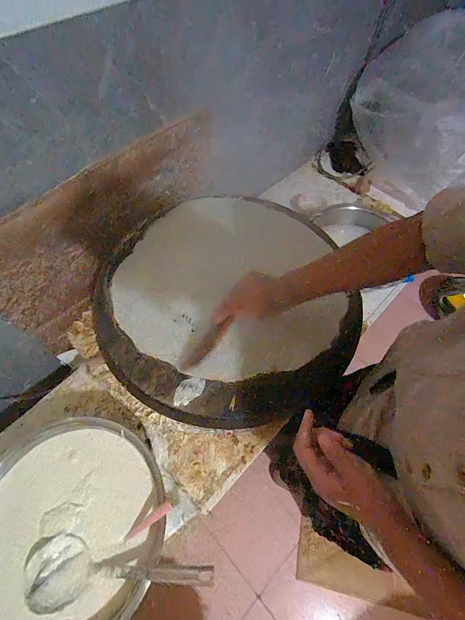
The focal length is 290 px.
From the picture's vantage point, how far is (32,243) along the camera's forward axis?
0.618m

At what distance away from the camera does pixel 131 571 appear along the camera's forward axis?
53.9 centimetres

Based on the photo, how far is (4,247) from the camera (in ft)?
1.903

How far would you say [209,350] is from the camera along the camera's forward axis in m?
0.537

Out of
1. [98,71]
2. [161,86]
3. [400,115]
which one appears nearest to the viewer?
[98,71]

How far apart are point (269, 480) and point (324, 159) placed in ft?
4.468

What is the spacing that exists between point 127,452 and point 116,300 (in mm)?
338

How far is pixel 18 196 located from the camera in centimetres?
55.5

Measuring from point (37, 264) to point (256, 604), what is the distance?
131.8 cm

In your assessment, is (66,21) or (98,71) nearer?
(66,21)

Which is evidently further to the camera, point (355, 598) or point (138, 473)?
point (355, 598)

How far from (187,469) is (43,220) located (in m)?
0.653

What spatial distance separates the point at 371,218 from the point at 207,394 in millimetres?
816

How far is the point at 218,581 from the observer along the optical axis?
41.43 inches

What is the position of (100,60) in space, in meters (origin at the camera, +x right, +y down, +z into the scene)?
(-0.241, -0.455, 0.529)

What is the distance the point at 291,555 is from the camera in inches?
43.54

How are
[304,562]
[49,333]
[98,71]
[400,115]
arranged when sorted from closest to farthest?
1. [98,71]
2. [49,333]
3. [400,115]
4. [304,562]

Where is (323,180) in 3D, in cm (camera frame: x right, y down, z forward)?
(38.0, -54.3, 121.3)

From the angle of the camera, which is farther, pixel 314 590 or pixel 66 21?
pixel 314 590

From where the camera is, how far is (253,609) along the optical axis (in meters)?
1.025

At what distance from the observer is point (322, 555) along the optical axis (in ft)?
3.638

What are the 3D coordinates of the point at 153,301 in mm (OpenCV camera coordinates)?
(-160, -16, 582)

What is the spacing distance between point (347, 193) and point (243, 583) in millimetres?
1528
